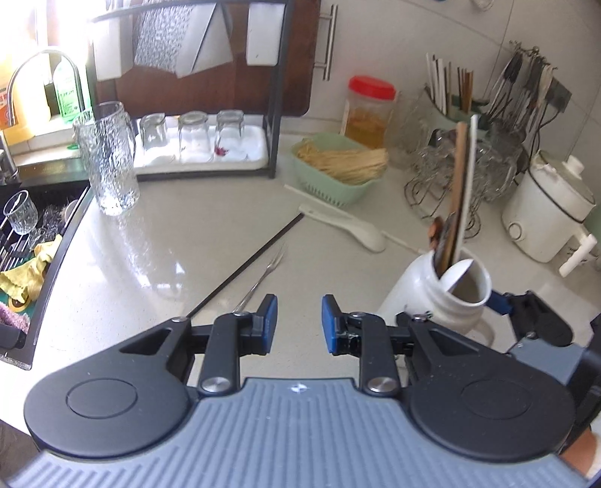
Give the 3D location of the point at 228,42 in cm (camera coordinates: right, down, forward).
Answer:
(-10.2, -27.8, 32.5)

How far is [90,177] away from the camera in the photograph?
1.062 feet

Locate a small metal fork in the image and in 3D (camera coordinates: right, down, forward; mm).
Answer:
(263, 276), at (-45, 50, 345)

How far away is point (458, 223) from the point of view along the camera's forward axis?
230 millimetres

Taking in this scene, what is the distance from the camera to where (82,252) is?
0.32 m

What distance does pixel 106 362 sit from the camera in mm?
61

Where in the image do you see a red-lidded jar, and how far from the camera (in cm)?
(370, 111), 49.4 cm

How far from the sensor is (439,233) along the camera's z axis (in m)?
0.23

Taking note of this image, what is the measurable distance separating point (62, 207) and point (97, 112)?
0.25m

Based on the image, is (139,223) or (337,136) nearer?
(139,223)

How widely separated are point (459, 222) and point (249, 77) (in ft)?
1.35

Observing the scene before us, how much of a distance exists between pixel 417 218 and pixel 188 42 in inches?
18.35

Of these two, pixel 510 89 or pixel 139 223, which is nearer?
pixel 139 223

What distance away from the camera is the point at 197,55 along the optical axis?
32.6 cm

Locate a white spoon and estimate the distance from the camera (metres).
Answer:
[349, 225], 0.410 metres

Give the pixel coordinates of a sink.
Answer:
(22,241)

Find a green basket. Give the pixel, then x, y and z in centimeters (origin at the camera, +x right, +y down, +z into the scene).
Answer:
(334,169), at (5.5, -10.5, 43.0)

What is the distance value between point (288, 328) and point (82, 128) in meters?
0.37

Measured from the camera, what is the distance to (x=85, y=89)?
0.35 m

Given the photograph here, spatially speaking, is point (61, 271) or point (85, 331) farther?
point (61, 271)

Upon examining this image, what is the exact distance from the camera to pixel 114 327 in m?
0.26

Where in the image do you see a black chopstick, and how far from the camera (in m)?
(274, 240), 0.384 m

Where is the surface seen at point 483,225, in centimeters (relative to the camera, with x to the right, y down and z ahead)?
(38.0, -2.3, 49.4)
